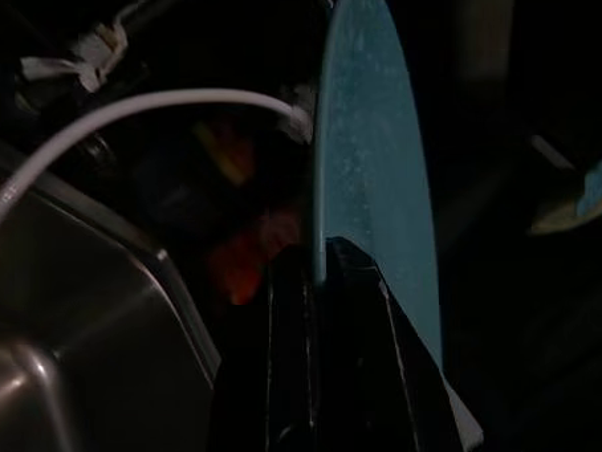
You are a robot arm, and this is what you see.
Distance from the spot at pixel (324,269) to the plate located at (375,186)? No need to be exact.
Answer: 5 in.
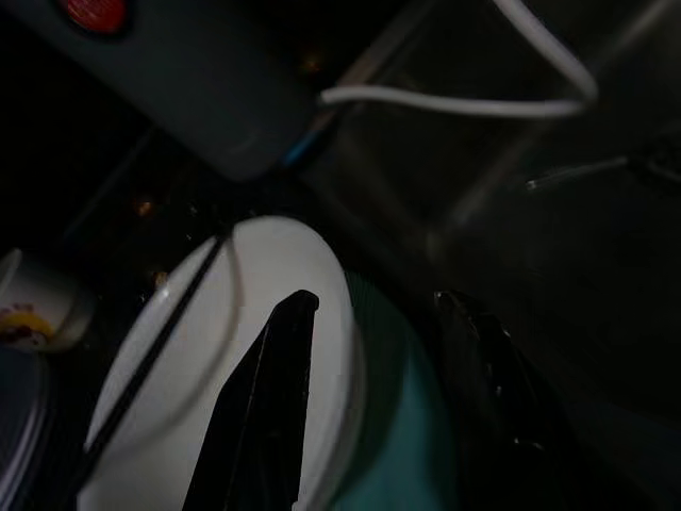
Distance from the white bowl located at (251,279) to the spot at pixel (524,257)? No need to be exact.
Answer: 11 in.
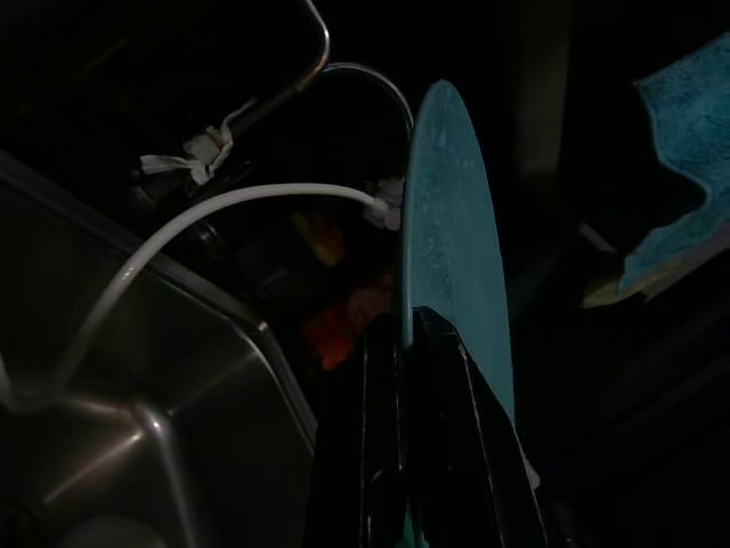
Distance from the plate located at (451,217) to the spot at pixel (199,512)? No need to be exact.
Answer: 20 in.
